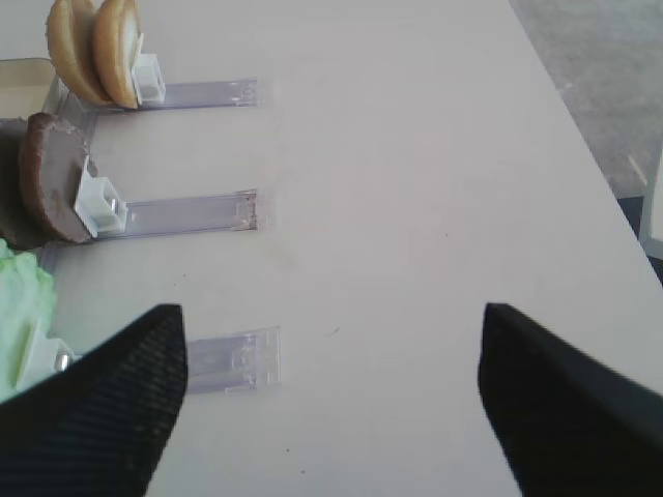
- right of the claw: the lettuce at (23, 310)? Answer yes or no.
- no
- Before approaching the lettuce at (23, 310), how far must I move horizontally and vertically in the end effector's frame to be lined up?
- Left 17.4 centimetres / down 7.9 centimetres.
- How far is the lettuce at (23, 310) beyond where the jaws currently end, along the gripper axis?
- About 14.8 centimetres.
